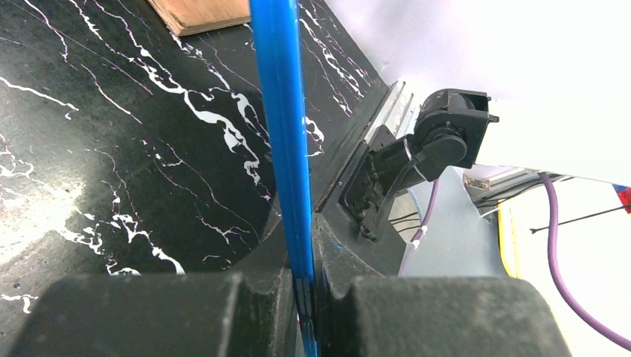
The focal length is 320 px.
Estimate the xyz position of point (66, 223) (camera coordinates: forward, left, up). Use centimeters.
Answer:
(18.1, 13.8, -2.4)

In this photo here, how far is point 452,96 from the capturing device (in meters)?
0.35

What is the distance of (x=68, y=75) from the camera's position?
0.696ft

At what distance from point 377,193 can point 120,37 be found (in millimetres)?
306

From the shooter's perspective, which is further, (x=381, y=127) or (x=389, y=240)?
(x=381, y=127)

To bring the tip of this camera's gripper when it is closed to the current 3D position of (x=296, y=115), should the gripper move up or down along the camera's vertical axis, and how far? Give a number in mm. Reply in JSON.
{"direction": "up", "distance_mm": 29}

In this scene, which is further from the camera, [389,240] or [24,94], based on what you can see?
[389,240]

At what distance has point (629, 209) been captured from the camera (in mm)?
2446

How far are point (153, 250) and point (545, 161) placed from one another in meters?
0.36

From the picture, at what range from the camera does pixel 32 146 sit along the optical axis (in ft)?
0.60

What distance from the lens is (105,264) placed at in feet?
0.61

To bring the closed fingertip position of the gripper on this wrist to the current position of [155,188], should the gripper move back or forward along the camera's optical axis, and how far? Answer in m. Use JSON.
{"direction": "forward", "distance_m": 0.075}

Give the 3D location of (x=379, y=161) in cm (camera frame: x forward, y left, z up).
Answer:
(40.0, -8.7, 2.6)

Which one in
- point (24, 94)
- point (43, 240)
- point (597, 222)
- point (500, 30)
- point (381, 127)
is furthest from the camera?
point (597, 222)

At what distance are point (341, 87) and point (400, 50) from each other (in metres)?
0.22

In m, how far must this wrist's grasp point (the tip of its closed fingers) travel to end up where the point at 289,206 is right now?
0.08

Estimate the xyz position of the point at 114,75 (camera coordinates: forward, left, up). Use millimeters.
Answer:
(234, 144, 78)

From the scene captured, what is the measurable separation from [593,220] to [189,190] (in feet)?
10.53

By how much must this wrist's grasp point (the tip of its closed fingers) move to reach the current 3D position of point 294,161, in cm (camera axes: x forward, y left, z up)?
(-8.8, 0.1, 2.1)

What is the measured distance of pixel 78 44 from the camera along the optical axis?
0.23 meters

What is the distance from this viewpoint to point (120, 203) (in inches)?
8.04

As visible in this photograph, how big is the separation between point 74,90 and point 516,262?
2.467 ft

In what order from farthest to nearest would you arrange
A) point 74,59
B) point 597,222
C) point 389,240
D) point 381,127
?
point 597,222, point 381,127, point 389,240, point 74,59

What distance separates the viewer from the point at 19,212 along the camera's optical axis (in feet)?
0.55

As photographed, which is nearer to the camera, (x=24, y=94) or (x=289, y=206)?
(x=289, y=206)

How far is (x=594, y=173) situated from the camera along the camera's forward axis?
12.22 inches

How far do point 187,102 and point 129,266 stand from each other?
0.464ft
